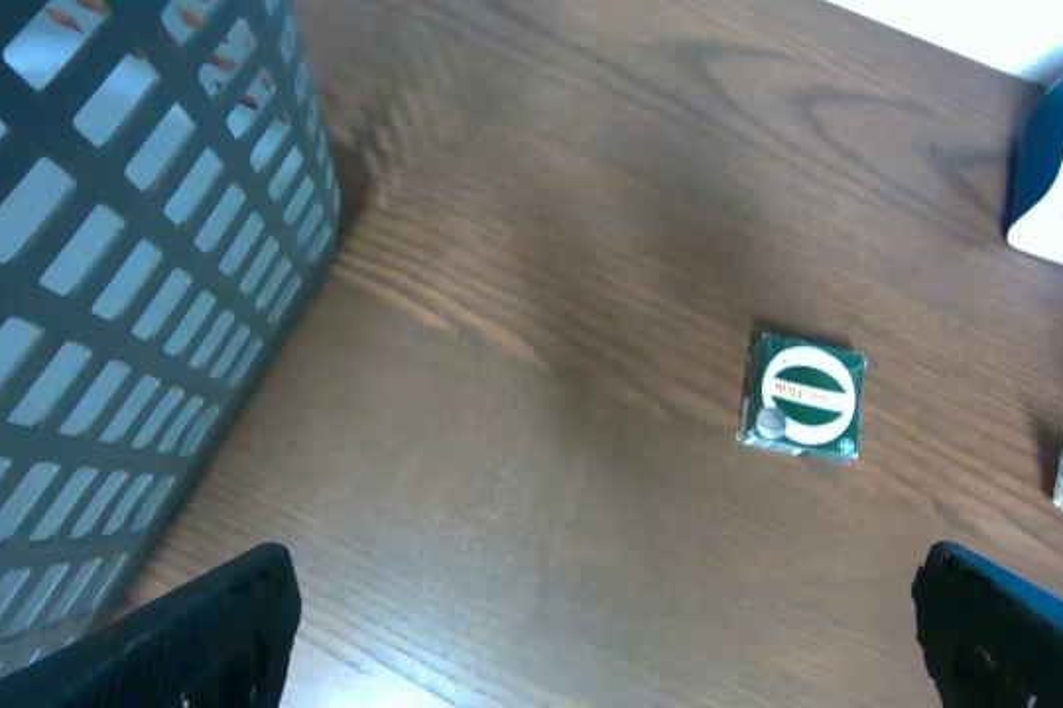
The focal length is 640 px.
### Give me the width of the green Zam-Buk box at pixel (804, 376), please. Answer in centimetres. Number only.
6.5

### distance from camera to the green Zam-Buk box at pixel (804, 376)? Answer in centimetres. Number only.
36.6

